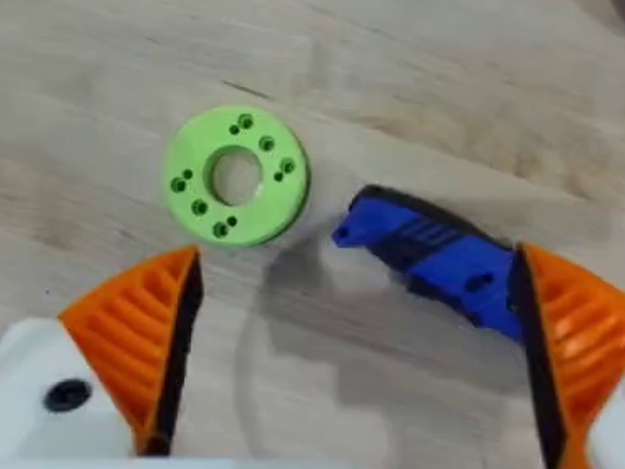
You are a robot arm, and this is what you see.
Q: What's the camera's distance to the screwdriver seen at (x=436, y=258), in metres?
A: 0.354
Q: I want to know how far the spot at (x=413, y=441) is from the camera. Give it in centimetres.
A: 39.5
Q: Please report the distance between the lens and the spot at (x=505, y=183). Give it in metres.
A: 0.395
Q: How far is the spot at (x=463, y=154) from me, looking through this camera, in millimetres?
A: 396
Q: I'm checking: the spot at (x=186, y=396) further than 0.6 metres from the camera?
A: no
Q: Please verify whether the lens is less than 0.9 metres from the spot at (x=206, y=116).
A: yes
